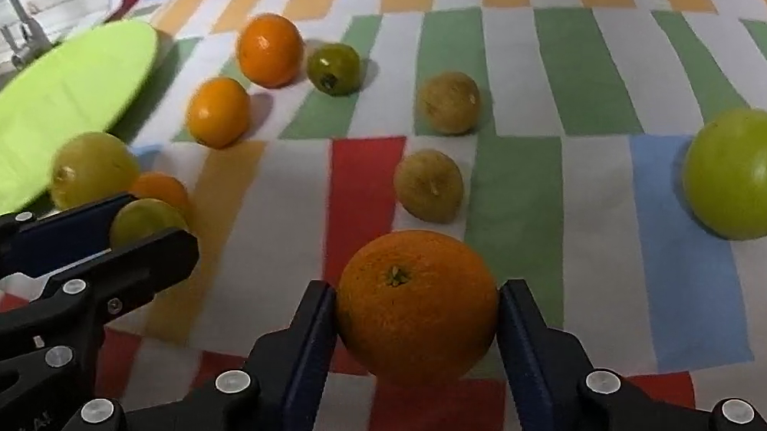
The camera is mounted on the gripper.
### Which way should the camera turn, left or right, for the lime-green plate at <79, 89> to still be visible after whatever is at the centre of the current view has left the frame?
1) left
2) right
1

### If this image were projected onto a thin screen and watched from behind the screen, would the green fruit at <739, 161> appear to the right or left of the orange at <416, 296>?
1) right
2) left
2

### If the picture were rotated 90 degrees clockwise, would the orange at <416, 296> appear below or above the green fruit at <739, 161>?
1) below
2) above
2

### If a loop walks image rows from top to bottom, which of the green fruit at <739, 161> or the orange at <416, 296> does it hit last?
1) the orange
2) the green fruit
1

